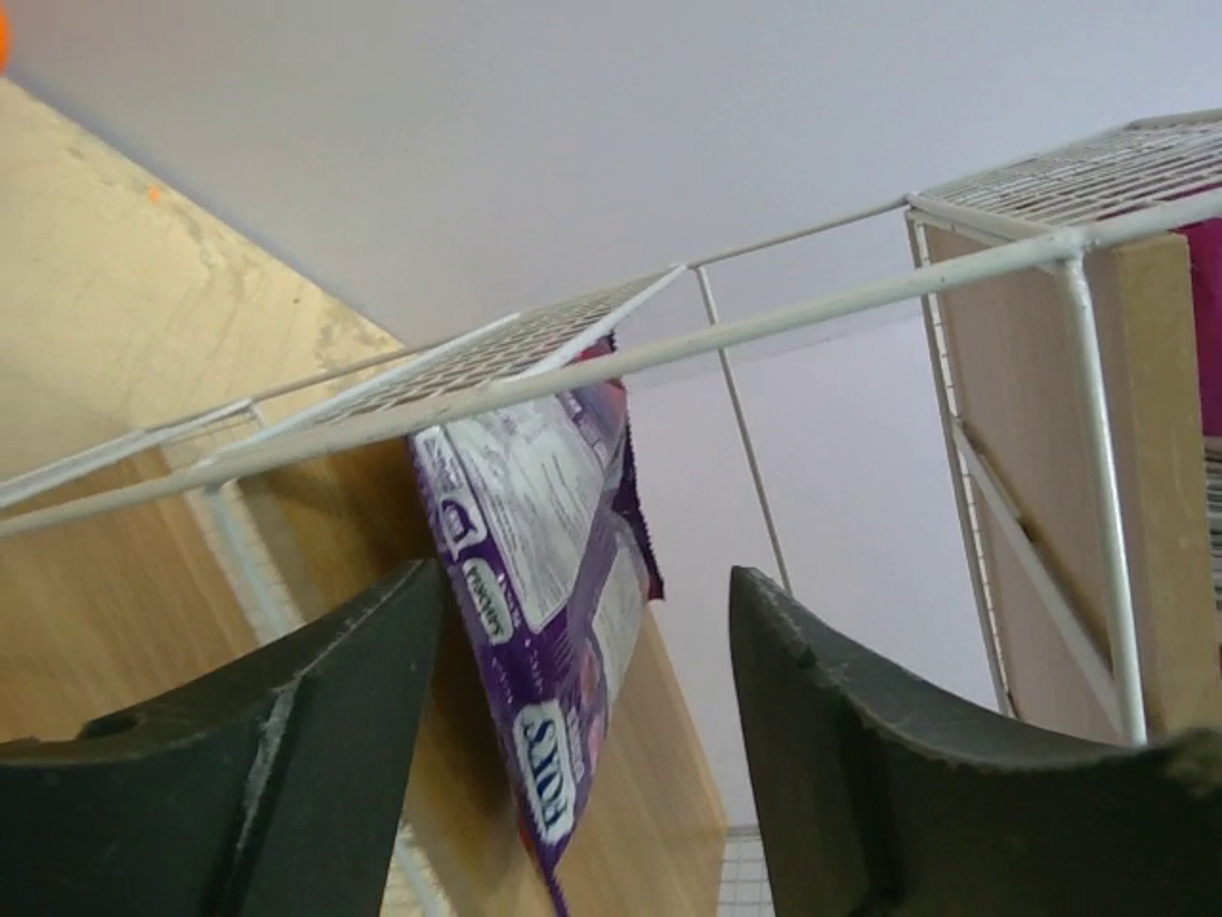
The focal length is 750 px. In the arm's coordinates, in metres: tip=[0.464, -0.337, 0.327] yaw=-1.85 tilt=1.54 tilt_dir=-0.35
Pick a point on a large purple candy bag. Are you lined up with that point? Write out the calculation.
Large purple candy bag: at (527, 486)
Where the gripper would land, going straight down: (582, 587)
Gap right in the picture ≈ 0.019 m, after correcting for the viewing angle (in raw pixels, the point is left of the landing spot)
Gap up in the picture ≈ 0.046 m
Picture right, in the arm's axes = (cos(yaw), sin(yaw)) = (cos(-1.85), sin(-1.85)) = (-0.276, -0.961)
Picture up, in the arm's axes = (-sin(yaw), cos(yaw)) = (0.961, -0.276)
Move = gap right × picture right + gap up × picture up = 0.019 × (-0.276, -0.961) + 0.046 × (0.961, -0.276) = (0.039, -0.031) m
Goal = tip + move = (0.464, -0.337) + (0.039, -0.031) = (0.503, -0.368) m
Length of the move = √(0.039² + (-0.031)²) = 0.050 m
Lined up (within 0.02 m)? 0.050 ≥ 0.02, so no
